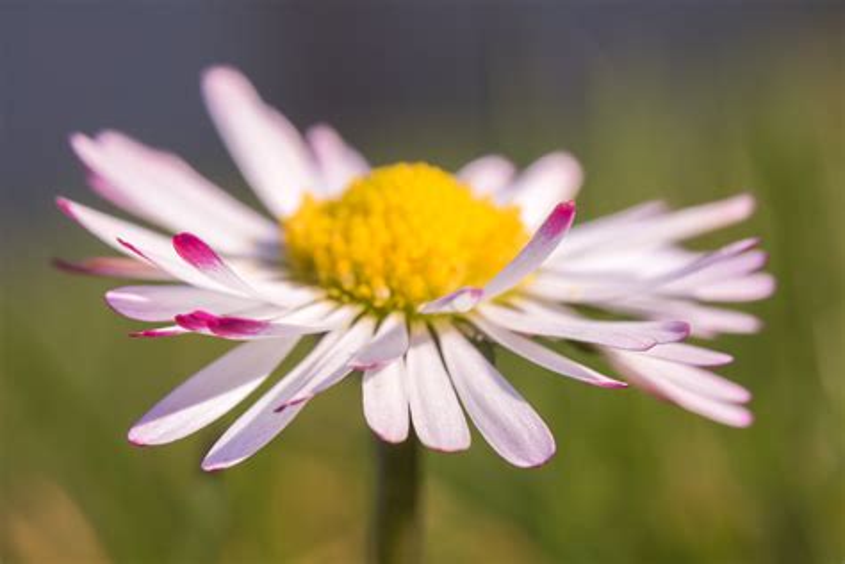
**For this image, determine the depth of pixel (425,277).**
0.060 m

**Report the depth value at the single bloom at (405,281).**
0.059 m

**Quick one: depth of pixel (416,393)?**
0.053 m

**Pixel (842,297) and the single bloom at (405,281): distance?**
0.025 m

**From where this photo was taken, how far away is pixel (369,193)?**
0.064 m

